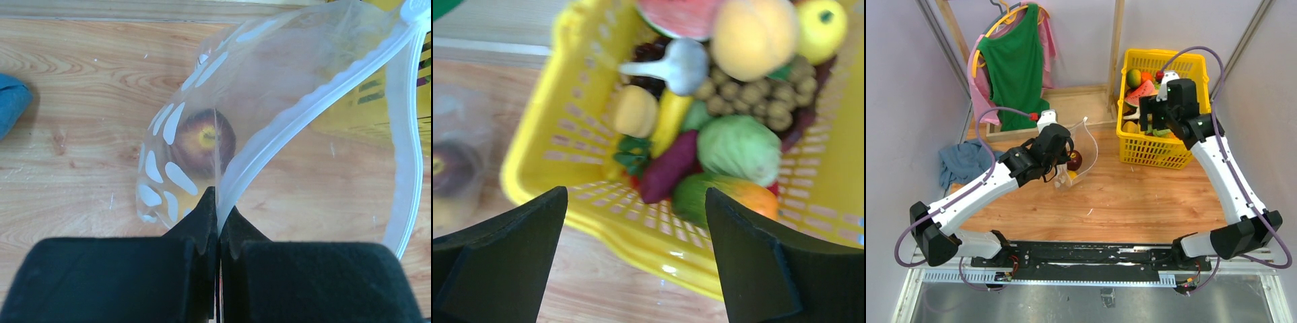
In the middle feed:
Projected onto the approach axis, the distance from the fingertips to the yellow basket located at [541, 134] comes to 6.8 cm.
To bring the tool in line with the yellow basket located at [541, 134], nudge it left.
